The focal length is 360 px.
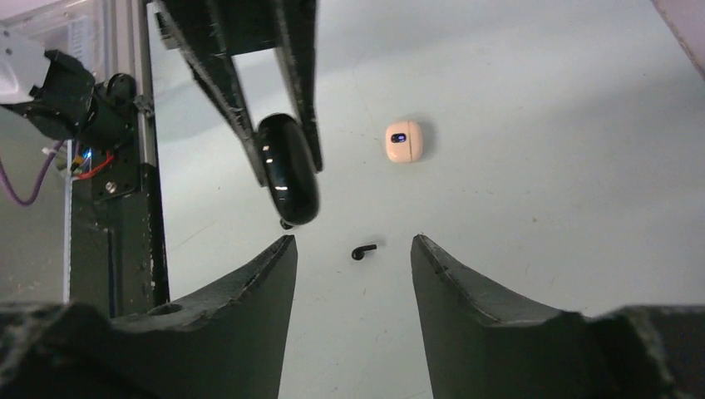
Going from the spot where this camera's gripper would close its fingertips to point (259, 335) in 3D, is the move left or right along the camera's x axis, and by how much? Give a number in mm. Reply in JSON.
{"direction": "left", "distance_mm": 24}

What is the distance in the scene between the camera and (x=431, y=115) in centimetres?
46.7

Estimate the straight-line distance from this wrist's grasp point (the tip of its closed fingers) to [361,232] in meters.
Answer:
0.29

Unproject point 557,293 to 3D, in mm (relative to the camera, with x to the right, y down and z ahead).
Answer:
(219, 101, 385)

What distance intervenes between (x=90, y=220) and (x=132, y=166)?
0.09 meters

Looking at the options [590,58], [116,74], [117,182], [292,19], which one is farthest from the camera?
[116,74]

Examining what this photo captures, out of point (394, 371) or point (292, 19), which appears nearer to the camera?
point (292, 19)

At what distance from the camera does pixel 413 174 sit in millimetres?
448

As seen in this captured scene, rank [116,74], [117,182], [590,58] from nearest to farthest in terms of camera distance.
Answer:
1. [590,58]
2. [117,182]
3. [116,74]

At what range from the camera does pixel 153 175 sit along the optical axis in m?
0.51

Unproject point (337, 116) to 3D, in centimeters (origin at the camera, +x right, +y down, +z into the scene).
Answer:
(-2.5, -11.5, 48.6)

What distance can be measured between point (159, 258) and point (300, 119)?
0.39 m

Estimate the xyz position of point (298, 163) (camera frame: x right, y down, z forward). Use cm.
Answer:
(-2.6, -1.7, 16.0)

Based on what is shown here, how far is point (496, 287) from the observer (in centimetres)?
9.0

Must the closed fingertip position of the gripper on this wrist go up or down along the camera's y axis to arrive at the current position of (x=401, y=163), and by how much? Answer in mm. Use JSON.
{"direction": "up", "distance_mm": 65}

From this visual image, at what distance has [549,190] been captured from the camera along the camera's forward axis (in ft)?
1.37

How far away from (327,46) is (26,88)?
35.6cm

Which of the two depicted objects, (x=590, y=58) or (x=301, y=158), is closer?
(x=301, y=158)

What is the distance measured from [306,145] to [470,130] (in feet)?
1.11

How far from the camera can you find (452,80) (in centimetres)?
47.6

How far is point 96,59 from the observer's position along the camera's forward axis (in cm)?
58.1

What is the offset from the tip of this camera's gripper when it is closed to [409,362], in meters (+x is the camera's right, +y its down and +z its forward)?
(0.059, 0.158, 0.239)

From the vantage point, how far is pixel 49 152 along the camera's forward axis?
0.53 meters

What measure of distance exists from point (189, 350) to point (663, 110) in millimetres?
555

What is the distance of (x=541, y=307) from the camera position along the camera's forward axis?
0.08m

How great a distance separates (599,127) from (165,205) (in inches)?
22.34

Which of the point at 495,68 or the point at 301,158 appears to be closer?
the point at 301,158
